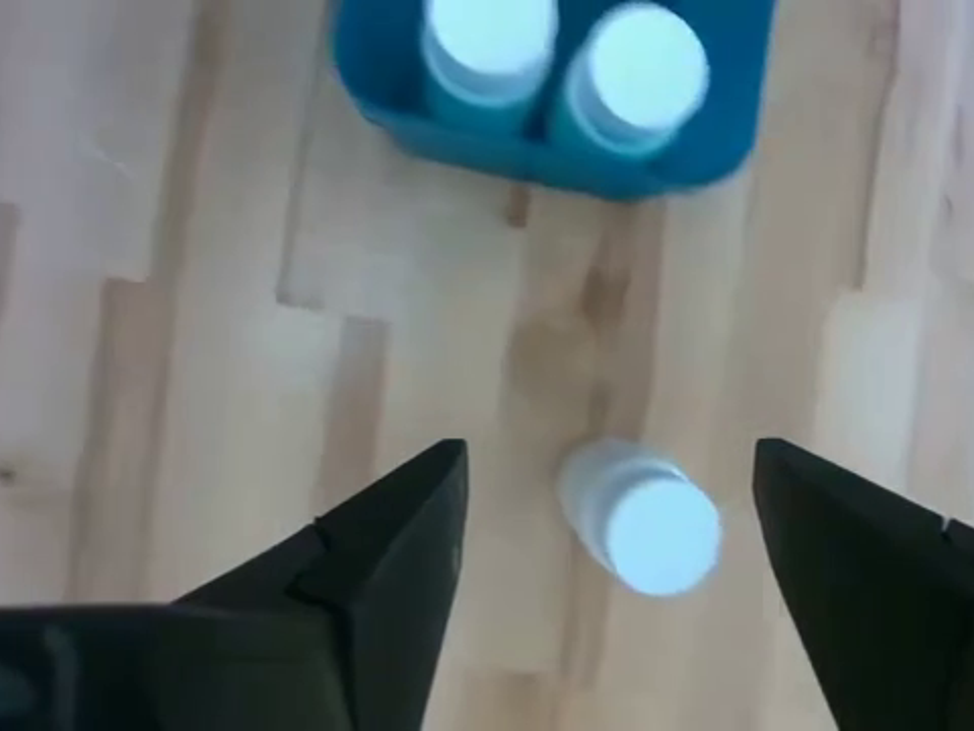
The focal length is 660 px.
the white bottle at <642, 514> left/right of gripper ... right
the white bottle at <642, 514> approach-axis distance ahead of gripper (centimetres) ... 7
